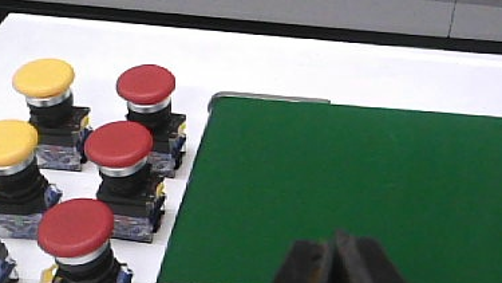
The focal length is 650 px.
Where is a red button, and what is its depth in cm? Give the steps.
Pixel: (76, 227)
Edge pixels: (38, 228), (113, 228)
Apparent size = 113 - 38 = 75 px
Real size ≈ 3.7 cm
Depth = focal length · real size / apparent size = 650 · 3.7 / 75 = 32.1 cm
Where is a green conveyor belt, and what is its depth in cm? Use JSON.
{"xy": [471, 200], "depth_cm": 37.4}
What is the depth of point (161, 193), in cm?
42.4
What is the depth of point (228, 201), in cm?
36.5
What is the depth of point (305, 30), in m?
0.61
